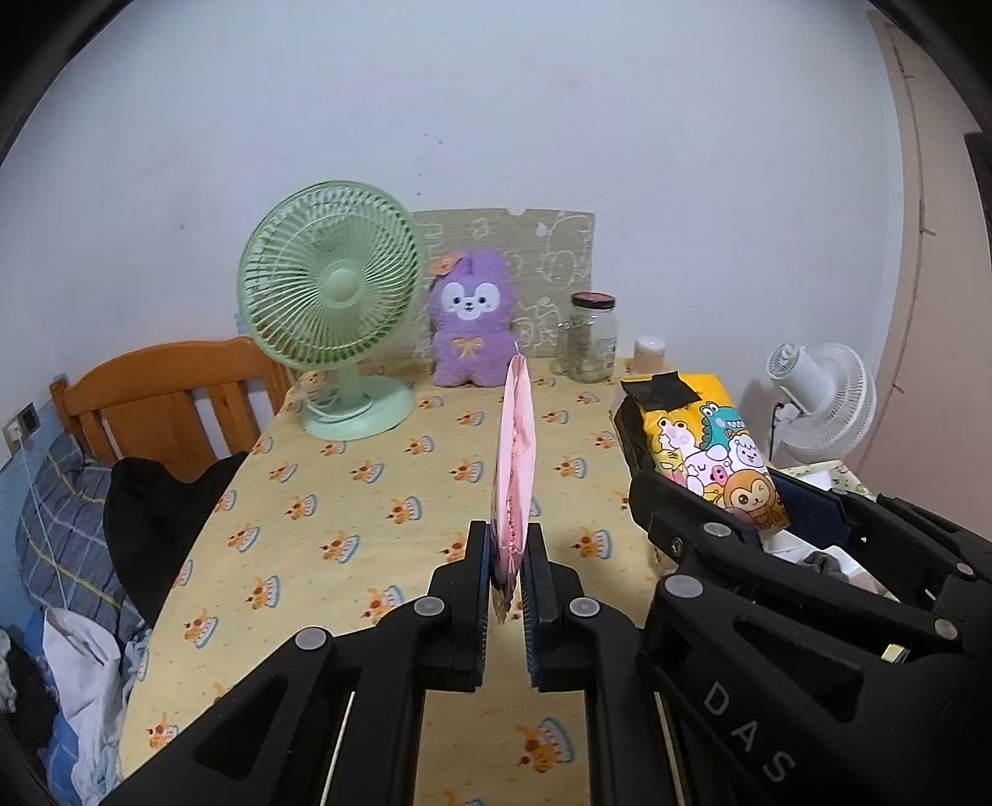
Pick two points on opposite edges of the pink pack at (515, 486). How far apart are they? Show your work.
Physical span ≈ 1.1 cm
Edges: (493, 484), (532, 488)
Span in the image = √((532 - 493)² + (488 - 484)²) = 39 px
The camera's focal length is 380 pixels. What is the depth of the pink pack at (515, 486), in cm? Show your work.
Distance from the camera = focal length × physical span / span in the image = 380 × 1.1 / 39 = 10.7 cm
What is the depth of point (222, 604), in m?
0.253
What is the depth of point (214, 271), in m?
0.532
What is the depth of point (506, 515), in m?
0.102
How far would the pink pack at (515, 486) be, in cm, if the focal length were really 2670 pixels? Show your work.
Distance from the camera = focal length × physical span / span in the image = 2670 × 1.1 / 39 = 75.3 cm
